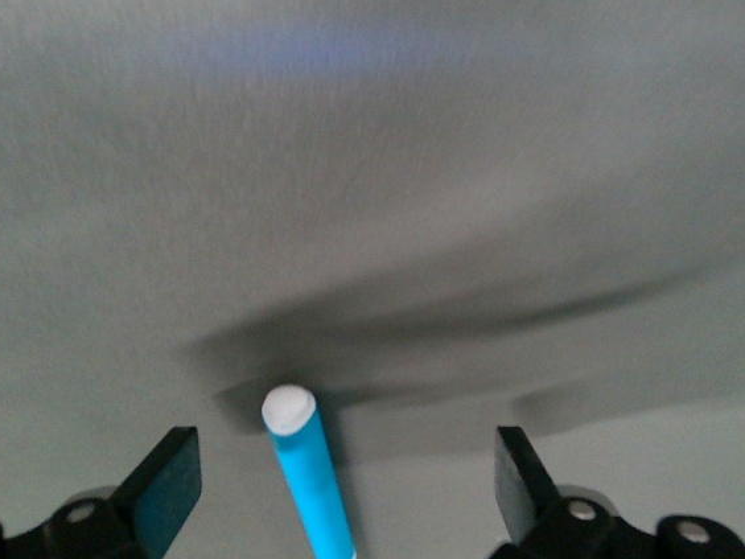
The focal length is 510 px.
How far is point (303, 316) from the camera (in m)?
0.125
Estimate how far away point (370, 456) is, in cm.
16.0
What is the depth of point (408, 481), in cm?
16.9
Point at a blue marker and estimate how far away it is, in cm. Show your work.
Location: (311, 494)
Endpoints: (293, 493), (337, 476)
Apparent size = √((337 - 293)² + (493 - 476)²) = 47 px
Actual size ≈ 1.4 cm
Distance from the camera = focal length · actual size / apparent size = 510 · 1.4 / 47 = 15.2 cm
